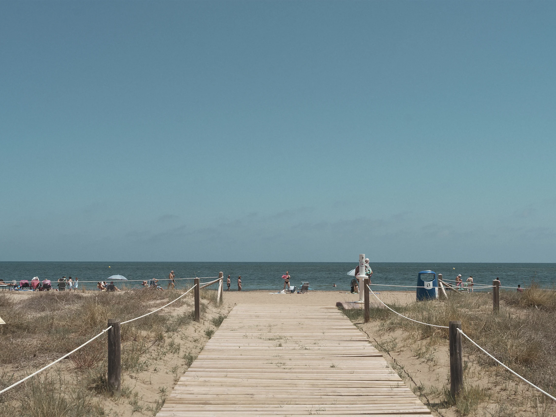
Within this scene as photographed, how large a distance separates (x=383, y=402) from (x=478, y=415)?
3.87 feet

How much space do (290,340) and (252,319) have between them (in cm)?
297

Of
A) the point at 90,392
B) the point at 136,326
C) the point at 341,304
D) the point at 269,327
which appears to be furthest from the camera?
the point at 341,304

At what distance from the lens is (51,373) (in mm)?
6620

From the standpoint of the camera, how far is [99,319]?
9268mm

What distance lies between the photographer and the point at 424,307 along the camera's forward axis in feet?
37.9

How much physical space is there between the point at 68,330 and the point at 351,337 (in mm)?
6132

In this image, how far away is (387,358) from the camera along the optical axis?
8.77 metres

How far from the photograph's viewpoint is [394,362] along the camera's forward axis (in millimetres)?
8409

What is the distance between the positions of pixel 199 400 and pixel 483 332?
5.43 meters

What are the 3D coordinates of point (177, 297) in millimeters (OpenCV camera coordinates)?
(-3243, 2887, 14447)

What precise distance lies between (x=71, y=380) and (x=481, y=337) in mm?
6899

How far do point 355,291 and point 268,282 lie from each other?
1240 inches

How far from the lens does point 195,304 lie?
1207 cm

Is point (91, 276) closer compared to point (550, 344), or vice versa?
point (550, 344)

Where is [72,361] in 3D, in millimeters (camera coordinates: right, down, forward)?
(-3312, 2462, 7176)

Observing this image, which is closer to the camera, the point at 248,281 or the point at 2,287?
the point at 2,287

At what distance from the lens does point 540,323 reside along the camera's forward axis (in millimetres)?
8792

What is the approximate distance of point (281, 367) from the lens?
7929 mm

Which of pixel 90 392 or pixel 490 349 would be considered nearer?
pixel 90 392

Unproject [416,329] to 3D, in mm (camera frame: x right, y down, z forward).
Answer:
(2987, 2609, 9719)

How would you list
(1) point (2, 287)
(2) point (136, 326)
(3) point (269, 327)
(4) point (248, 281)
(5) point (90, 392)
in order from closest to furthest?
(5) point (90, 392) < (2) point (136, 326) < (3) point (269, 327) < (1) point (2, 287) < (4) point (248, 281)

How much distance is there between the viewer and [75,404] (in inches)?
212
